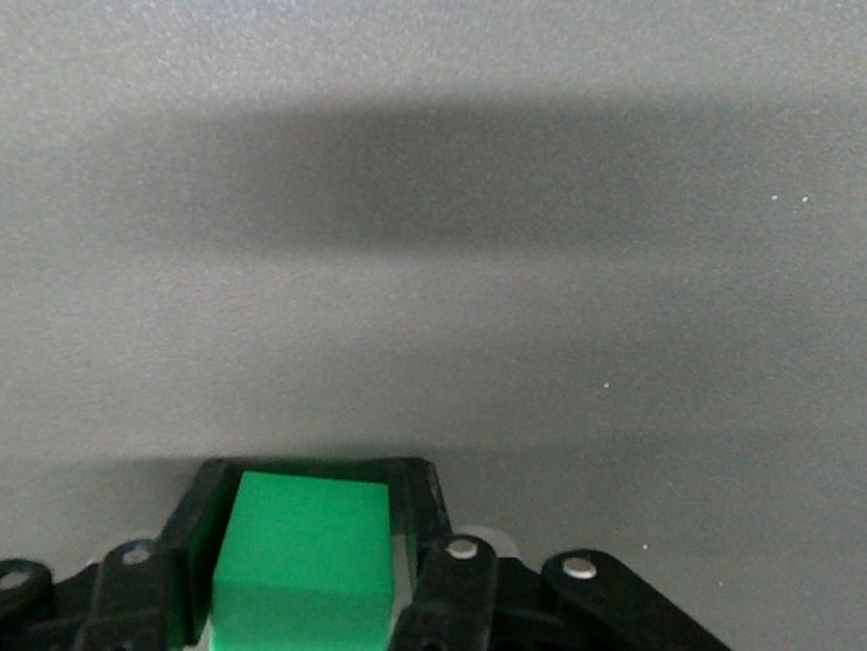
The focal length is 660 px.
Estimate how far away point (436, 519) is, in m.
0.130
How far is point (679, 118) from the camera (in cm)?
12.5
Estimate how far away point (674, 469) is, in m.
0.148
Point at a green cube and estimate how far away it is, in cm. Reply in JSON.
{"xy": [305, 570], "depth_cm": 12.9}
